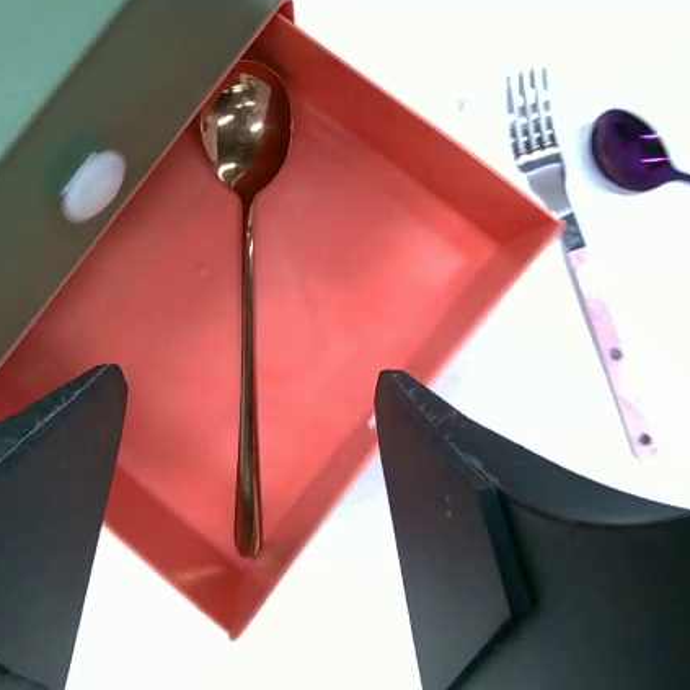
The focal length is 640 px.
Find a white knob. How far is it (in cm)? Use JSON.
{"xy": [95, 183], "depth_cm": 17.2}
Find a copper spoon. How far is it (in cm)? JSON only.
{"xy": [248, 123], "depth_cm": 26.3}
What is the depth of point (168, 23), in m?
0.16
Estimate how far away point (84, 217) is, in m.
0.18
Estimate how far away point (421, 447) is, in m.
0.11
